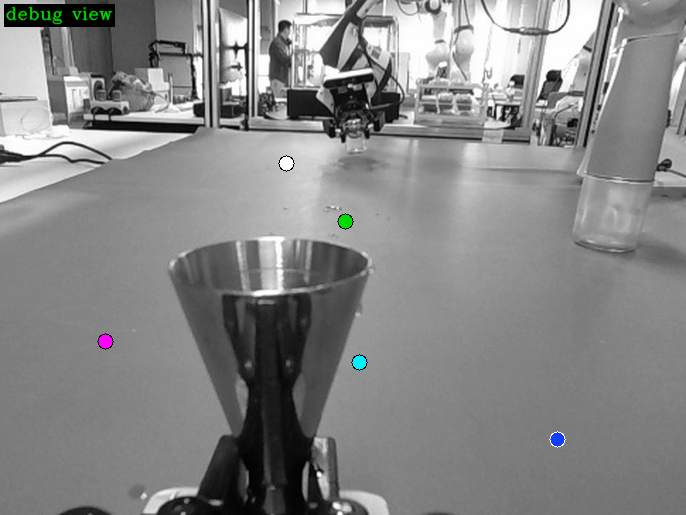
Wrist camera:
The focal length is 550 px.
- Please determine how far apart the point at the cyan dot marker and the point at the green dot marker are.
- 38.1 cm
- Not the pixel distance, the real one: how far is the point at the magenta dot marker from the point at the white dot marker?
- 87.1 cm
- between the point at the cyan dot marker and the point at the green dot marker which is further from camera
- the point at the green dot marker
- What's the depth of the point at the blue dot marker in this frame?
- 29.9 cm
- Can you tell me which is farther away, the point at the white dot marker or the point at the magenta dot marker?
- the point at the white dot marker
